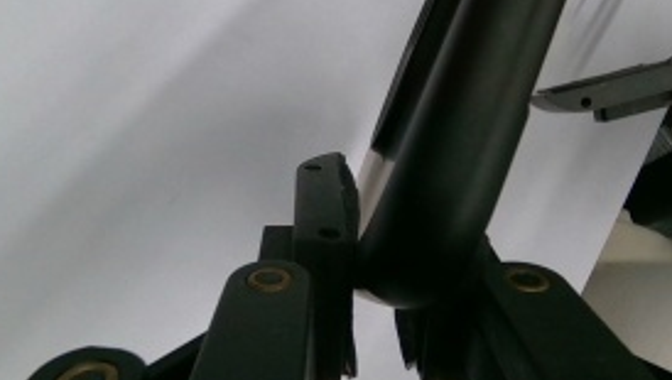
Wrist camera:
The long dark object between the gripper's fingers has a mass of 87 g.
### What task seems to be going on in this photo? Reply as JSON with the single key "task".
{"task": "gripping or handling an object with a robotic gripper"}

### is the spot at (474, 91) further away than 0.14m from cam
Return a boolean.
False

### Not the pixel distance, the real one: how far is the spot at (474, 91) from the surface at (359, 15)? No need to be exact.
0.20m.

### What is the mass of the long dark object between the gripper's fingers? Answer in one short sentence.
Its mass is 87 g.

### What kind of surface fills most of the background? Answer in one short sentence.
Most of the background is a plain, whitish-grey surface.

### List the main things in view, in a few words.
black gripper fingers, long dark rounded object, grey jointed part at right, pale surface

